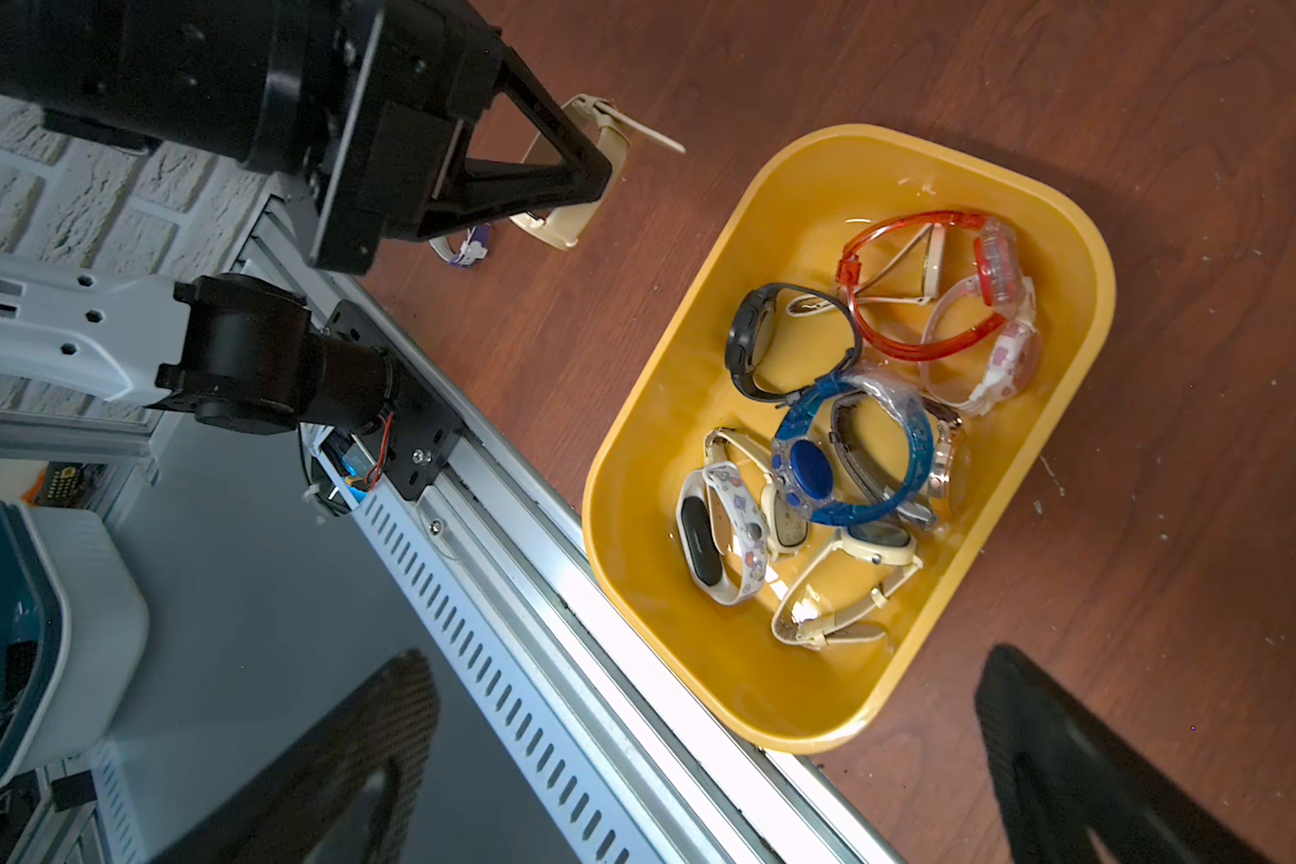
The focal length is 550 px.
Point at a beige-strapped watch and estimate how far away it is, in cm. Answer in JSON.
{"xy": [875, 542], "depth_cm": 25.2}
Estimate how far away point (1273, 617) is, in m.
0.22
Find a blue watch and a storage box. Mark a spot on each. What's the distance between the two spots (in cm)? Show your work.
Blue watch: pixel (804, 470), depth ≈ 27.3 cm
Storage box: pixel (798, 699), depth ≈ 24.5 cm
Offset in the image plane ≈ 9.0 cm
Depth offset = 27.3 − 24.5 = 2.8 cm
Total distance = √(offset in the image plane² + depth offset²) = √(9.0² + 2.8²) = 9.4 cm
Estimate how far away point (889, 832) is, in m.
0.26
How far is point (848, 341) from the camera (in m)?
0.30
